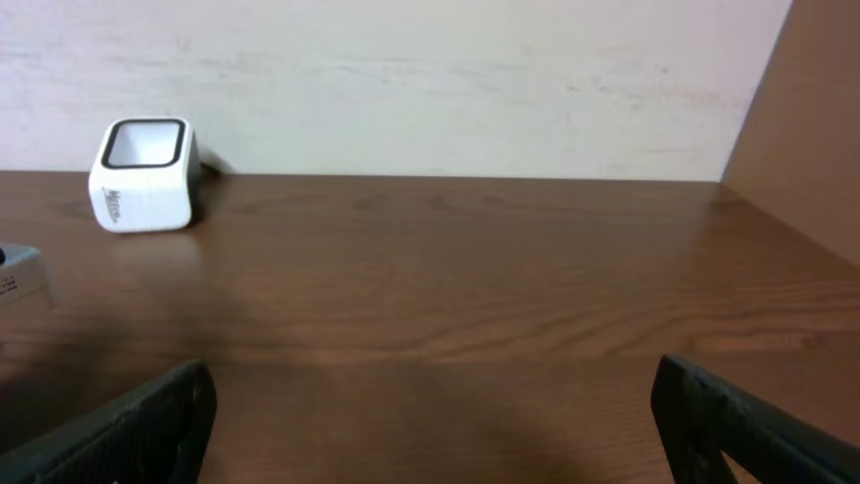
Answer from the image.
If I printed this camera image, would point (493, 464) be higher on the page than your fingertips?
no

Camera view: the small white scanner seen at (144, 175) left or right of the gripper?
left

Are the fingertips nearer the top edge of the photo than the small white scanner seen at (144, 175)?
no

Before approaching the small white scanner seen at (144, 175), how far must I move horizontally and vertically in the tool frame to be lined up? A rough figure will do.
left by 28 cm, down by 5 cm

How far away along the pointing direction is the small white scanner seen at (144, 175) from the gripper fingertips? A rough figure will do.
around 34 cm

